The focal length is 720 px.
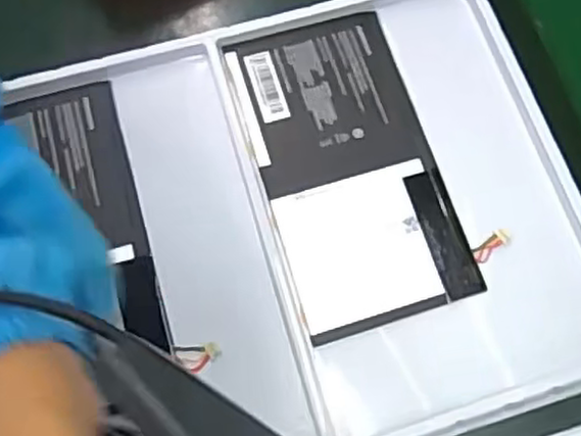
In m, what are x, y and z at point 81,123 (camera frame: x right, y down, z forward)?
(-0.113, -0.052, 0.401)

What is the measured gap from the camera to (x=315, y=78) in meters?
0.40

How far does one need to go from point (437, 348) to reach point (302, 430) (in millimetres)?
75

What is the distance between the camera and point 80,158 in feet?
1.30

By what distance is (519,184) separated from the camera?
1.220 ft

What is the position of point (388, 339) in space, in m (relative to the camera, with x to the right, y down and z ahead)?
(0.048, 0.059, 0.354)

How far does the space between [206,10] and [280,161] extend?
14.8cm

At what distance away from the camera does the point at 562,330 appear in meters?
0.35

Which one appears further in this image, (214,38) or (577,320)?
(214,38)

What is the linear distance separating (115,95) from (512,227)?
0.23 metres

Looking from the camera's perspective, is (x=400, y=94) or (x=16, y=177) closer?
(x=16, y=177)

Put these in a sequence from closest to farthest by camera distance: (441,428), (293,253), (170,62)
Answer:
(441,428) < (293,253) < (170,62)

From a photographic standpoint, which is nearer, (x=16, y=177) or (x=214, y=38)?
(x=16, y=177)

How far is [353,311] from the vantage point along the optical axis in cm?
35.7

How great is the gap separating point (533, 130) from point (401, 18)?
10.0 centimetres

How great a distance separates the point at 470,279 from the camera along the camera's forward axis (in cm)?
36.3

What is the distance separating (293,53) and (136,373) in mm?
234

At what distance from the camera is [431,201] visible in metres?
0.37

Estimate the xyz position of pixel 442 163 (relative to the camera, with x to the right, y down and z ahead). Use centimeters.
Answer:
(8.1, -2.9, 37.9)

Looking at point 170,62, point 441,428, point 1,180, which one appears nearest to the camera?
point 1,180

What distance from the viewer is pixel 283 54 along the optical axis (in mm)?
405

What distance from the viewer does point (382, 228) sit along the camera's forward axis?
14.58 inches

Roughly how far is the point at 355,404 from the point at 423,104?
162mm
